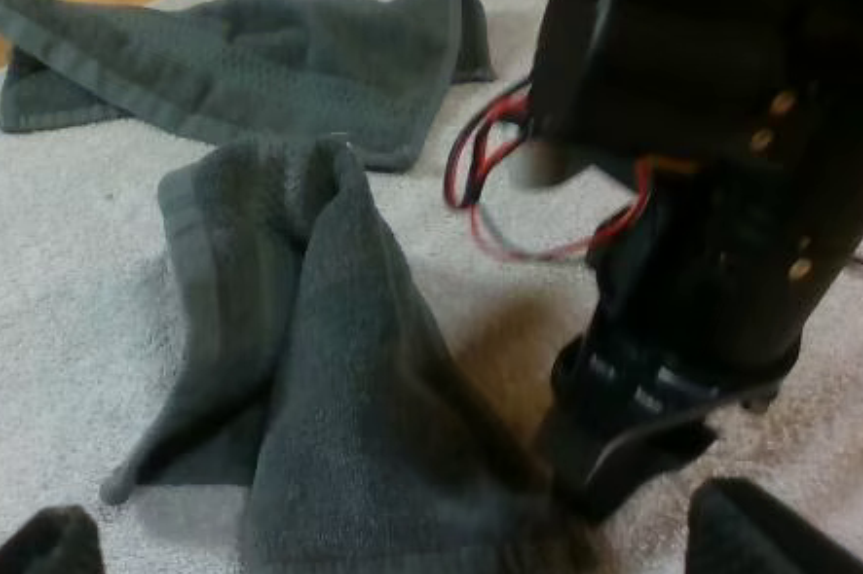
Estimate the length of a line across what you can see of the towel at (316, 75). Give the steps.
Actual span ~ 28.7 cm
Edge pixels: (6, 81), (491, 72)
Span in pixels = sqrt((491 - 6)**2 + (81 - 72)**2) = 485 px
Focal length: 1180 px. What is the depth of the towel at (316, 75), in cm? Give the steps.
Distance = focal length * actual span / span in pixels = 1180 * 28.7 / 485 = 69.8 cm
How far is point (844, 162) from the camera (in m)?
0.296
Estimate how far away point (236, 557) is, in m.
0.474
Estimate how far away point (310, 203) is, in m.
0.537
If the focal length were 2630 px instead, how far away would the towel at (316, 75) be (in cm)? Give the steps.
Distance = focal length * actual span / span in pixels = 2630 * 28.7 / 485 = 155.6 cm
